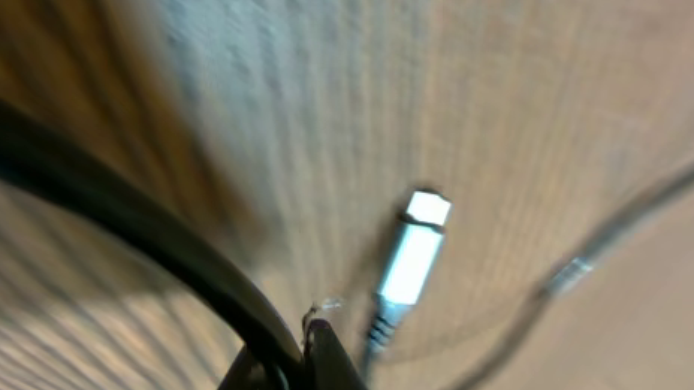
1. Where along the depth axis is the surface at <220, 29>, counting from the camera in m?
Approx. 0.062 m.
2. From the camera, how far is the surface at <80, 245> in m?
Approx. 0.075 m.
3. How far off is the surface at <687, 166> from whoever took this picture in m?
Approx. 0.208 m.
4. Let me know the depth of the surface at <190, 159>. Use m.
Approx. 0.075 m.
5. Depth reading at the surface at <537, 212> in m?
Approx. 0.162 m.
6. Identify the one closer to the camera: the surface at <359, 99> or the surface at <111, 374>.
The surface at <359, 99>.
7. how far between the surface at <359, 99> and the surface at <220, 29>
Use m.
Approx. 0.031 m.
